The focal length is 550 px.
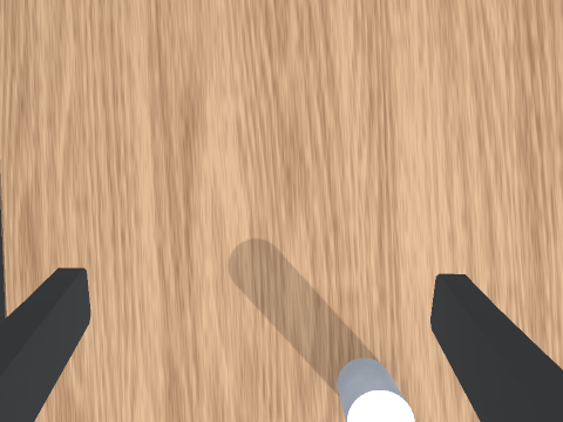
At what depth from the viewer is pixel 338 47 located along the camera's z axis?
0.918 feet

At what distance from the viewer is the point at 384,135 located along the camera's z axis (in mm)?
279

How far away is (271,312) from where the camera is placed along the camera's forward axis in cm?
27.8

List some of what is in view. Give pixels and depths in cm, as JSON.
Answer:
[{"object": "cylinder", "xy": [371, 394], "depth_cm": 22.4}]

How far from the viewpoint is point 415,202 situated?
0.278m

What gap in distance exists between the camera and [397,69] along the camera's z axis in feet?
0.915

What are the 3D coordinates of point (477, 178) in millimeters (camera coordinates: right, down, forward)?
(97, -16, 277)

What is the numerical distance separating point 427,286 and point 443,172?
0.057 m

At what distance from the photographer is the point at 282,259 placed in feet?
0.915

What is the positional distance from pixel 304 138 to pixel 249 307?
0.091 meters

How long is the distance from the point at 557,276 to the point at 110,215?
226mm

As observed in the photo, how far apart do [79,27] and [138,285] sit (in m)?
0.140

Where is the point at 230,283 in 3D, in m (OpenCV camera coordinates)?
(-0.026, 0.037, 0.279)

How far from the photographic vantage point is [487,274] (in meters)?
0.276

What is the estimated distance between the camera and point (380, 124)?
27.9cm
